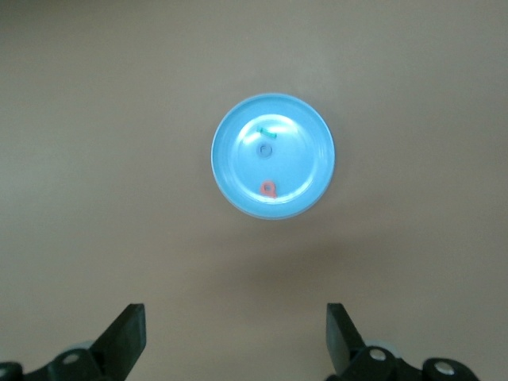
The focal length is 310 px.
lateral and vertical gripper move to the blue plate at (274, 152) (inches; use signs: + is right and up): (1.5, 3.9)
remaining gripper advance to the blue plate at (274, 152) (inches): 13.8
